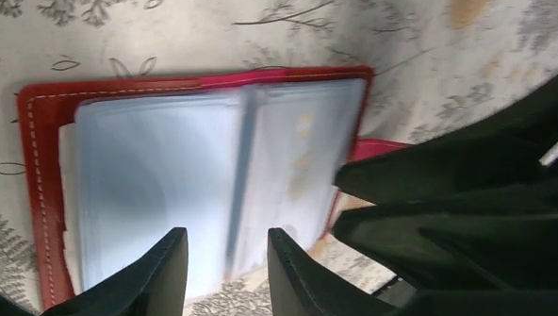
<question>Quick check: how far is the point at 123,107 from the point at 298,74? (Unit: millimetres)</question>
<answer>80 mm</answer>
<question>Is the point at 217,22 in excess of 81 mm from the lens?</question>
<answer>yes</answer>
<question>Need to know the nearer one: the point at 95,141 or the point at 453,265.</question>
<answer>the point at 95,141</answer>
